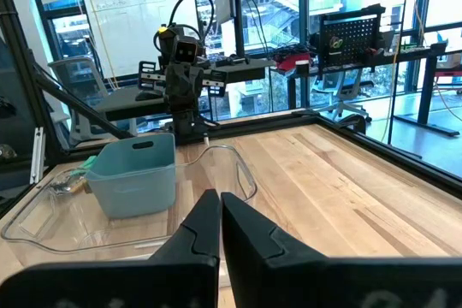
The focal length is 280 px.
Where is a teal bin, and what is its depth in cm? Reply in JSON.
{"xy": [131, 174], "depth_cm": 41.3}
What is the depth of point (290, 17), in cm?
346.9
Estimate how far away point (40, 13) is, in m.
3.23
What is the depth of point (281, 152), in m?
0.61
